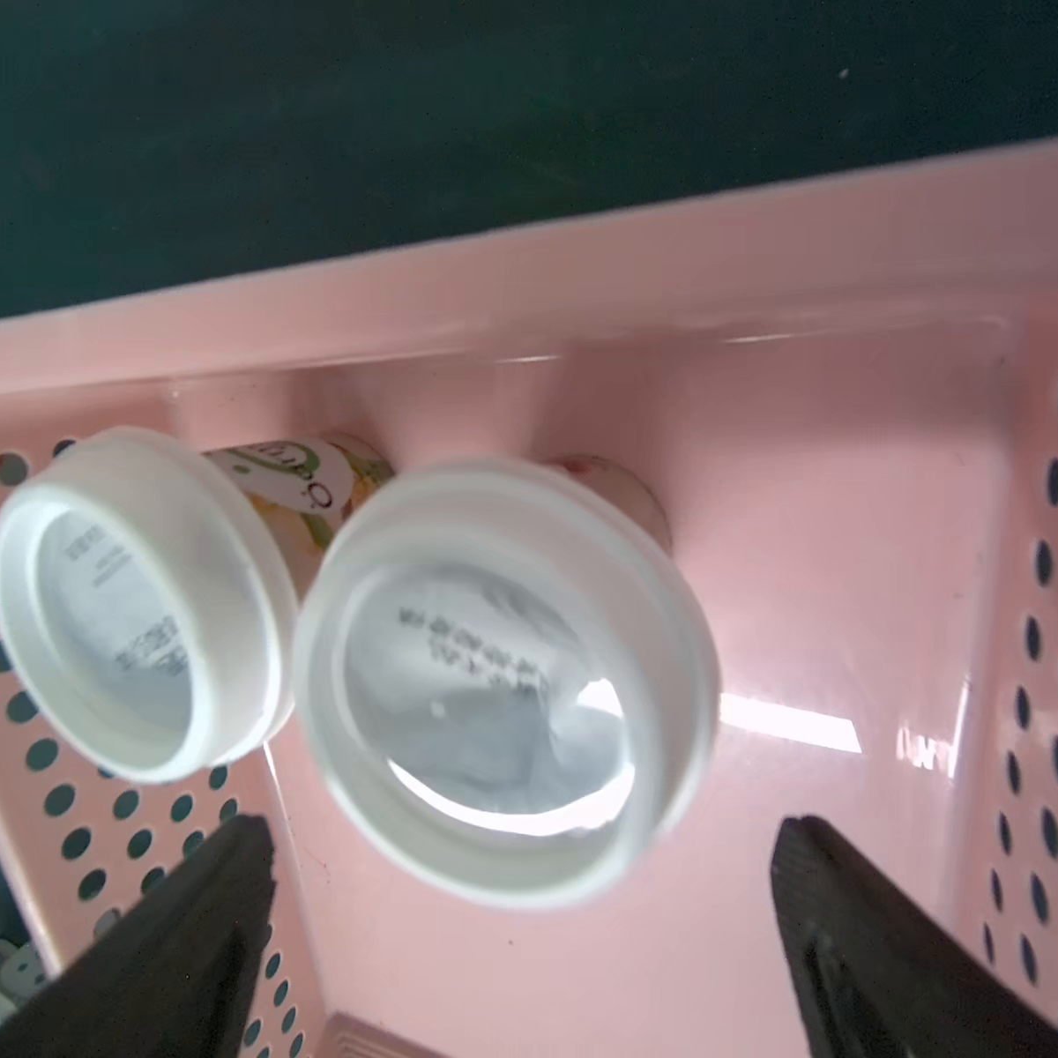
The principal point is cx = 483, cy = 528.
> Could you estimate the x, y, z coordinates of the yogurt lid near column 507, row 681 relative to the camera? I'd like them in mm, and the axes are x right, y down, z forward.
(0, 25, 95)
